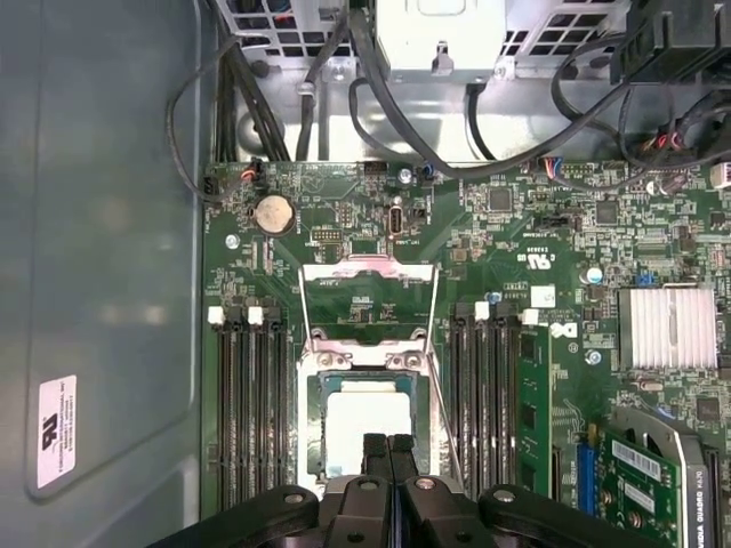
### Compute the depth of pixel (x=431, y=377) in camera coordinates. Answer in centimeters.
24.0 cm

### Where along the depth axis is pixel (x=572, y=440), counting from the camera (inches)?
9.4 in

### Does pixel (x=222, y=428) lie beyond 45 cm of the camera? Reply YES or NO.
NO

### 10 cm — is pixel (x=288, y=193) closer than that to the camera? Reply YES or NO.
NO

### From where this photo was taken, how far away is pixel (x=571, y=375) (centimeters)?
24.1 cm

